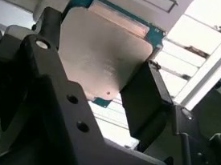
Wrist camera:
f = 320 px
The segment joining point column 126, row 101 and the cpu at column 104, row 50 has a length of 2.7 cm.
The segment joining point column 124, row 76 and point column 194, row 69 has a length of 30.7 cm.
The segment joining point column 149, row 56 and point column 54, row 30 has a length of 4.8 cm.
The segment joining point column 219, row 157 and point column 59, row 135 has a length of 6.3 cm.
